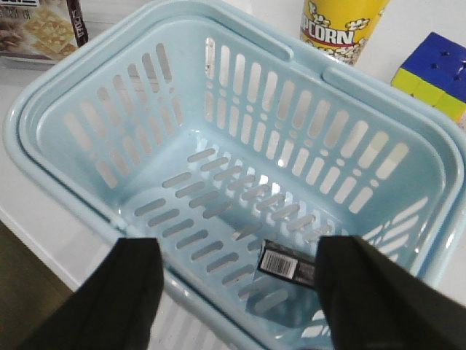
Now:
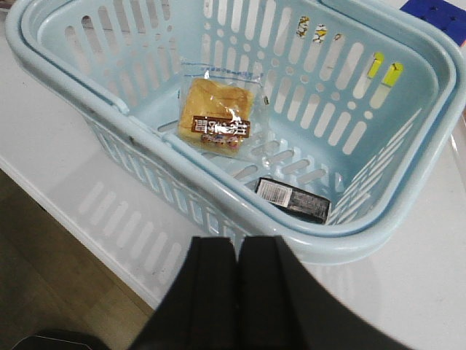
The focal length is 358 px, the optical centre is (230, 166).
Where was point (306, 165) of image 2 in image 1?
[312, 220]
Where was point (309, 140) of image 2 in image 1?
[315, 195]
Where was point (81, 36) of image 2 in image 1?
[81, 117]
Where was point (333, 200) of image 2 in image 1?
hidden
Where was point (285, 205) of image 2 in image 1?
[290, 276]
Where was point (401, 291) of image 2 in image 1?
out of view
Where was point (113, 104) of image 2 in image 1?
[111, 220]
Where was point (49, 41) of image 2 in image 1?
[48, 134]
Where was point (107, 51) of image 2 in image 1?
[109, 124]
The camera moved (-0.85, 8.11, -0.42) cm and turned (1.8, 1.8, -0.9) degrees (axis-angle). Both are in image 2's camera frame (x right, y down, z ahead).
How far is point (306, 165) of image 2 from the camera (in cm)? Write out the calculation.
Match in image 1: (312, 220)
Lens distortion: small
Corrected for the turn = (312, 220) rotated by (-1.8, -1.8, 0.9) degrees = (300, 232)
Parallax in y = 232 − 165 = 67 px
Pixels from centre = 232 − 166 = 66 px
Depth = (focal length × move down − pixels from centre × move ahead) / parallax = (358 × 8.11 − 66 × (-0.42)) / 67 = (2903.38 − (-27.72)) / 67 = 2931.1 / 67 = 43.7 cm
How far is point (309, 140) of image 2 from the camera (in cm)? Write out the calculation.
Match in image 1: (315, 195)
Lens distortion: small
Corrected for the turn = (315, 195) rotated by (-1.8, -1.8, 0.9) degrees = (303, 207)
Parallax in y = 207 − 140 = 67 px
Pixels from centre = 207 − 166 = 41 px
Depth = (focal length × move down − pixels from centre × move ahead) / parallax = (358 × 8.11 − 41 × (-0.42)) / 67 = (2903.38 − (-17.22)) / 67 = 2920.6 / 67 = 43.6 cm
